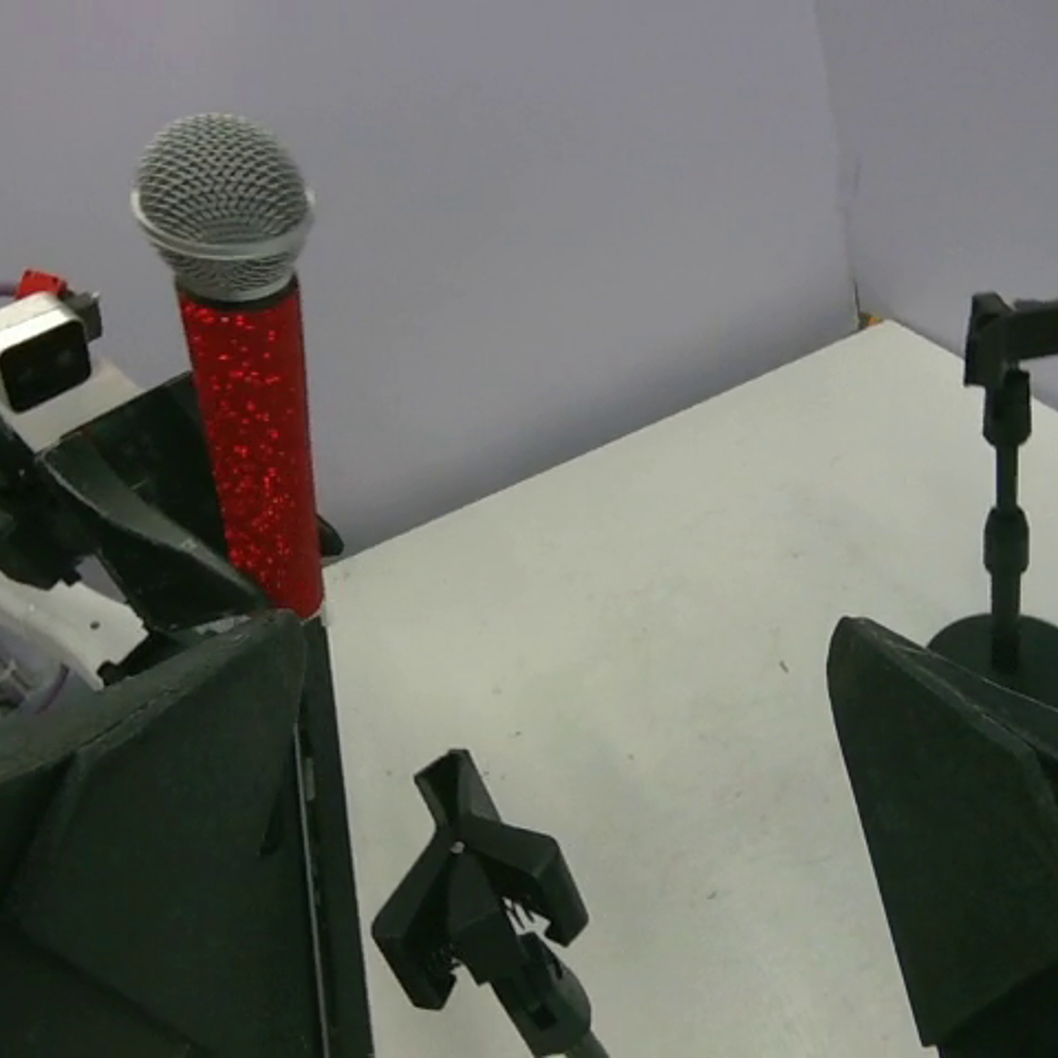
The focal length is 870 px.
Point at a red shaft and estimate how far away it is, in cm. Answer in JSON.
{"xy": [245, 347], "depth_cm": 28.9}
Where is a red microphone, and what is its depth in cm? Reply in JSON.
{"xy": [221, 199], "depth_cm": 25.1}
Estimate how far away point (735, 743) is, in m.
0.607
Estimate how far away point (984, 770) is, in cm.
9.3
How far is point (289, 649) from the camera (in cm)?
14.2
